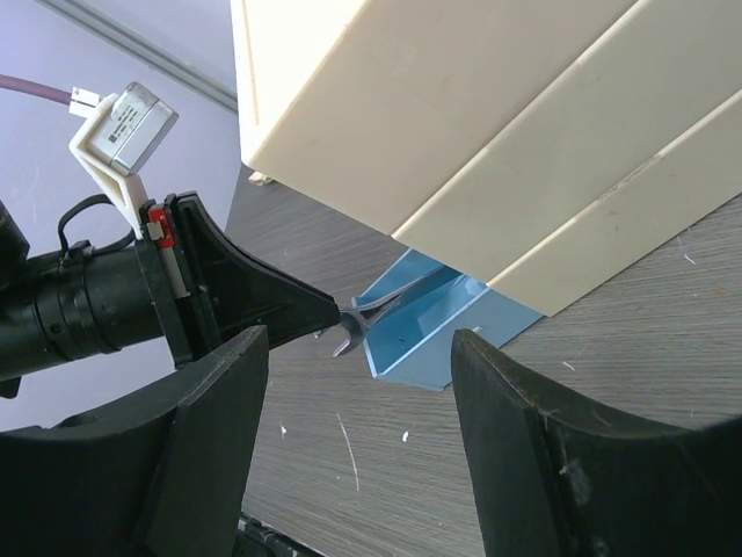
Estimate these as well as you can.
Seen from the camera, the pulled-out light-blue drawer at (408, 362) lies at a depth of 31.6 cm.
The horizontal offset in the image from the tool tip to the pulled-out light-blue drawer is 3.2 cm to the right.
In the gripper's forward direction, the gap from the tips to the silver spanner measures 11.5 cm.
